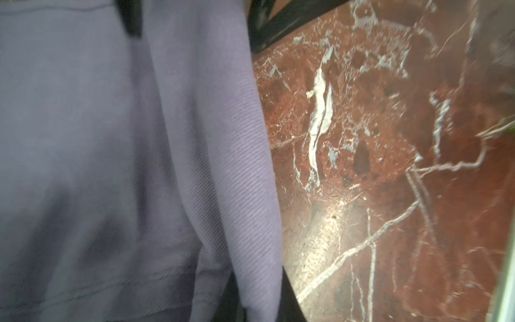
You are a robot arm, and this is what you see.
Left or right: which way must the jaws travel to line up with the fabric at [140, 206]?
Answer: Left, as far as I can tell.
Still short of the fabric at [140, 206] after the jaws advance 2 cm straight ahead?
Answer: yep
